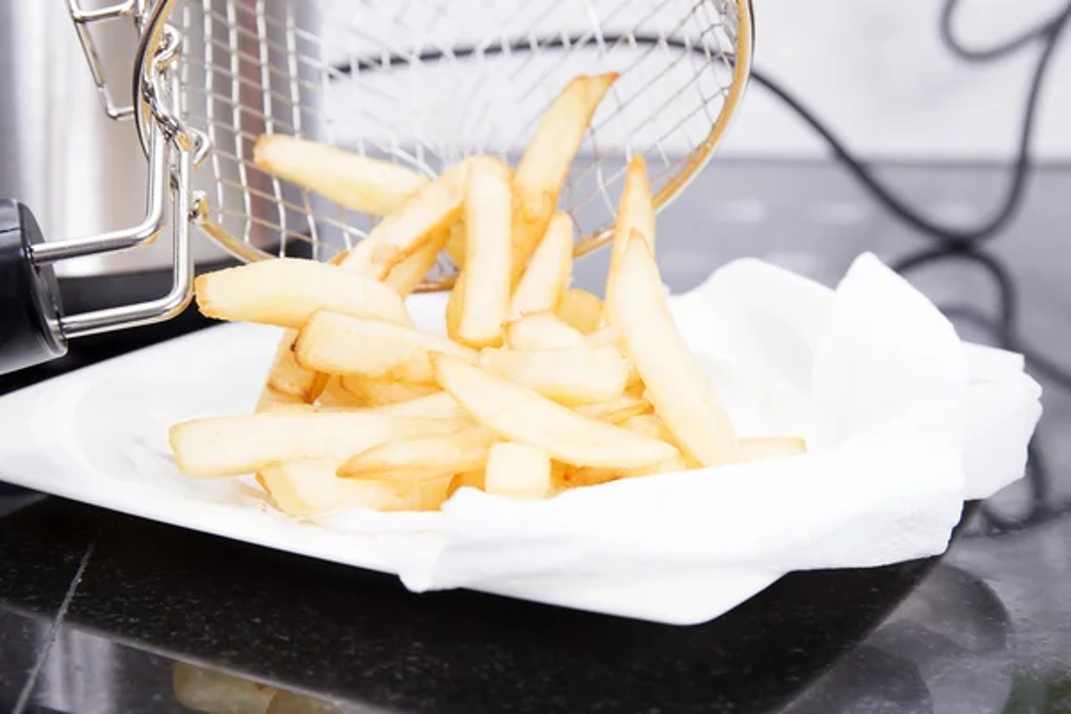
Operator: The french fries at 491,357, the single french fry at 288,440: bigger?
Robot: french fries
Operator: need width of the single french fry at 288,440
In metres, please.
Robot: 0.012
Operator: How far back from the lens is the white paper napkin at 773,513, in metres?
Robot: 0.475
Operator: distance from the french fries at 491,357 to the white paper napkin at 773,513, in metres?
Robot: 0.108
